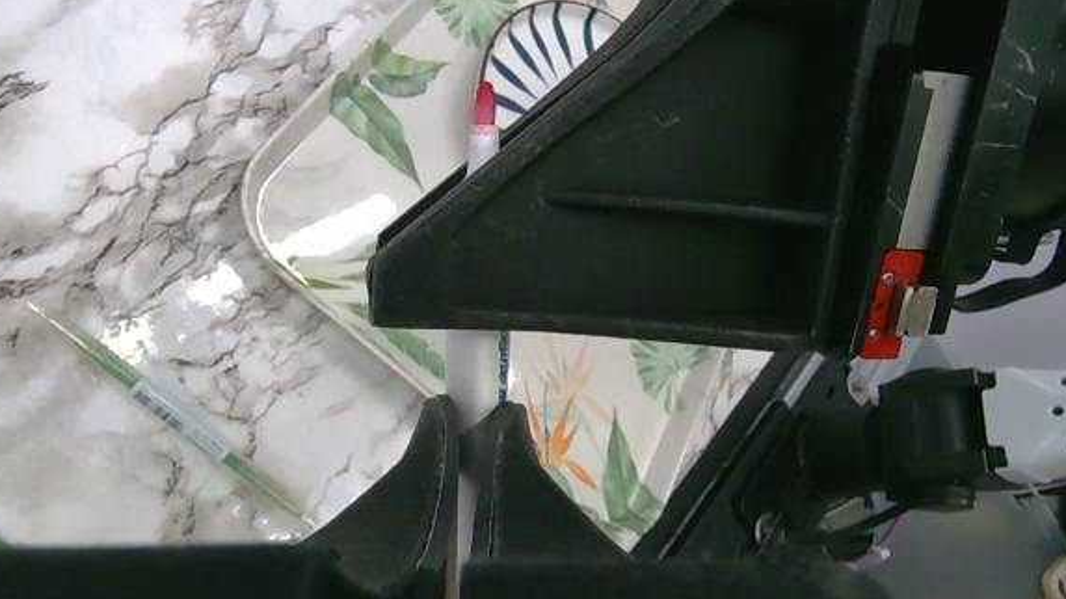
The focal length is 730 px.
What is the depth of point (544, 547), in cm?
7.6
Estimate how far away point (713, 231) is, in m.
0.135
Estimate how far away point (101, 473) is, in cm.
29.7
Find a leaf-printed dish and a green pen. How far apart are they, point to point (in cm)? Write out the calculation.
Leaf-printed dish: at (612, 406), depth ≈ 45.8 cm
Green pen: at (121, 372), depth ≈ 30.9 cm
Gap across the image ≈ 23.2 cm
Depth gap = 45.8 − 30.9 = 14.9 cm
Total distance = √(gap across the image² + depth gap²) = √(23.2² + 14.9²) = 27.6 cm
